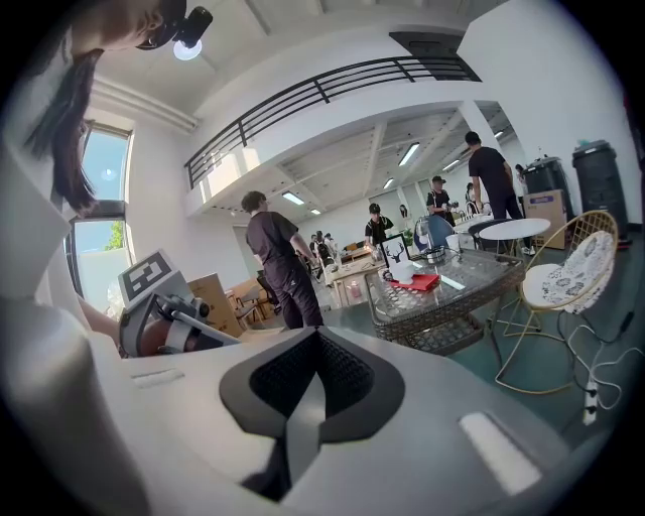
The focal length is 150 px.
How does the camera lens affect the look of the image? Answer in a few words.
Wide fisheye distortion with dark corners
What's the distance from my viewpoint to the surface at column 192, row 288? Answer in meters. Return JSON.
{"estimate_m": 1.35}
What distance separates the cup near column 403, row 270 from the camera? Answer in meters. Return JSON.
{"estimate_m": 0.59}
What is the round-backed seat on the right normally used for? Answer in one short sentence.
It is used for sitting on.
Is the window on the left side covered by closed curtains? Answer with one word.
No
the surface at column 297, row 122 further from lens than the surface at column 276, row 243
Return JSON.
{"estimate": true}
